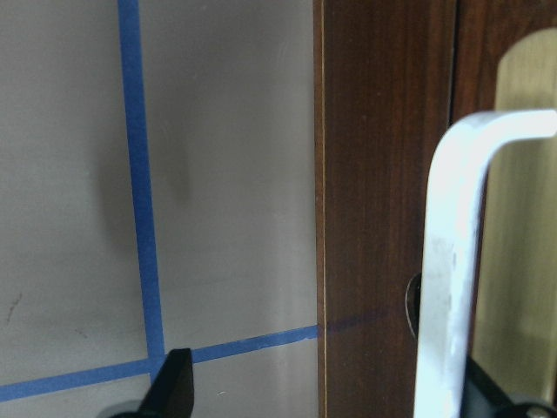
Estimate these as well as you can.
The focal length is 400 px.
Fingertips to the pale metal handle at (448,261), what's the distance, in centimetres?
About 7.3 cm.

